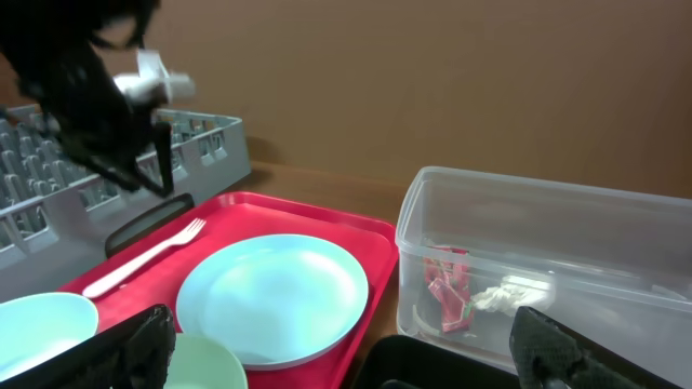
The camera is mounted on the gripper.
left or right for the plate located at (x=273, y=296) Left.
Could you estimate how far the plate located at (x=273, y=296) is from the camera? 36.0 centimetres.
